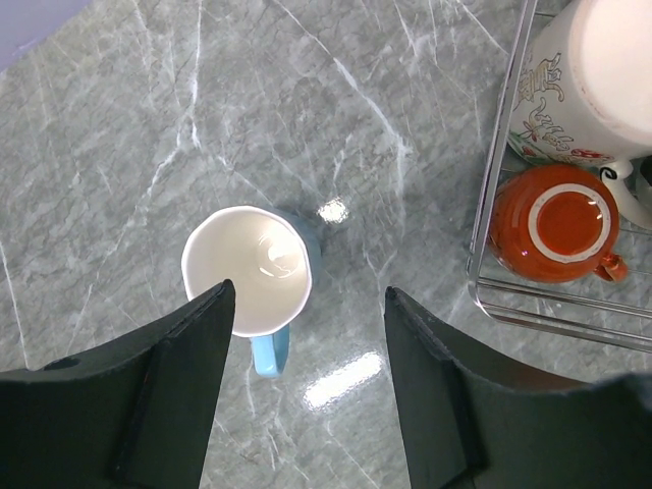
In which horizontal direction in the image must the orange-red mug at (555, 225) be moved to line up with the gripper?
left
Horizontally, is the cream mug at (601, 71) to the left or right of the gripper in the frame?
right
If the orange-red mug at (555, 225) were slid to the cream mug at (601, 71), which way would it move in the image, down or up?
up
